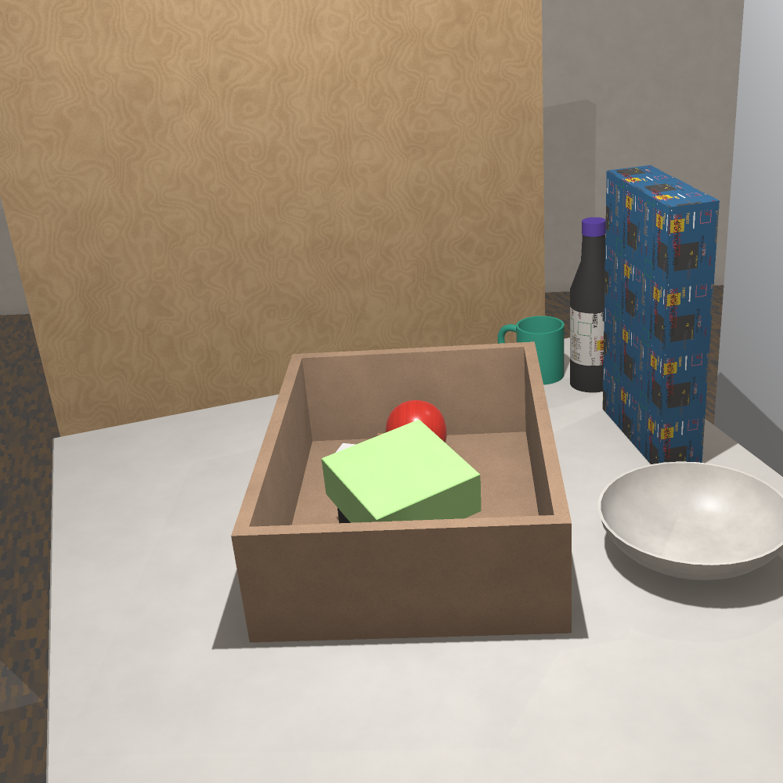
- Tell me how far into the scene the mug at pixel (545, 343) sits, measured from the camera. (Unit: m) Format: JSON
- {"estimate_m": 1.36}
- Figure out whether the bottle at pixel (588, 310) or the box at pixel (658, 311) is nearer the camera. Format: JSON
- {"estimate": "box"}
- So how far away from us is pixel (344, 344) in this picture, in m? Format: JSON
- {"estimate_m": 1.65}
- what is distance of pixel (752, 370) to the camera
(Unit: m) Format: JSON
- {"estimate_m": 1.56}
